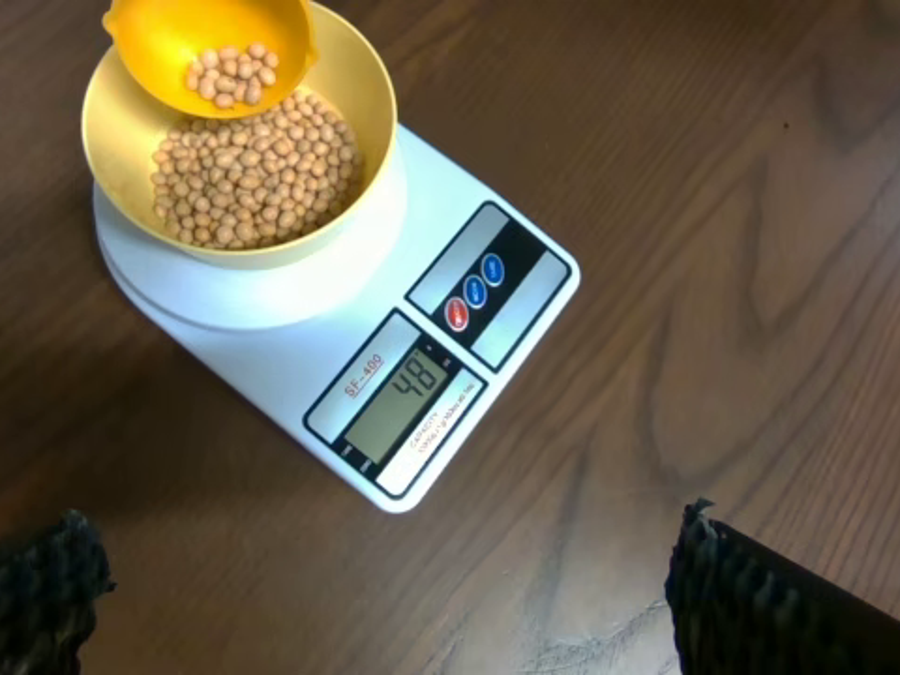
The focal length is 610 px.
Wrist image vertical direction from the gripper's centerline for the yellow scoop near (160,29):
Up
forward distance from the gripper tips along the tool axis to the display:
166 mm
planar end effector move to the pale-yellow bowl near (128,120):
Left: 109 mm / up: 43 mm
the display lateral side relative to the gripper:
Right
